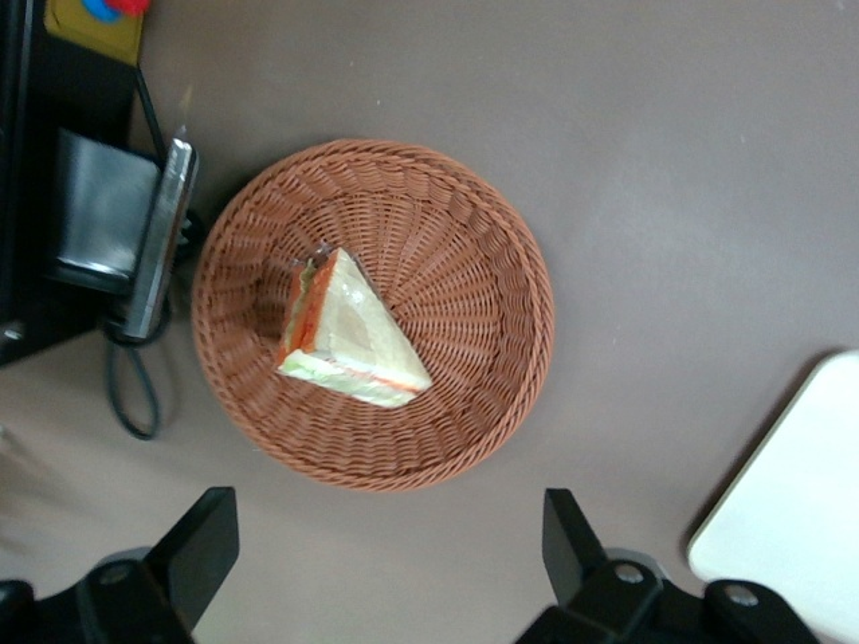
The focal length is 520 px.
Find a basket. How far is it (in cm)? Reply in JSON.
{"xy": [448, 254], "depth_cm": 43.8}
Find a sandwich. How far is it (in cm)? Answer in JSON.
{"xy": [344, 345], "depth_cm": 36.3}
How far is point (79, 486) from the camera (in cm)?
52.8
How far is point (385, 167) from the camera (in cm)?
39.5
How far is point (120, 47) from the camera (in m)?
0.381
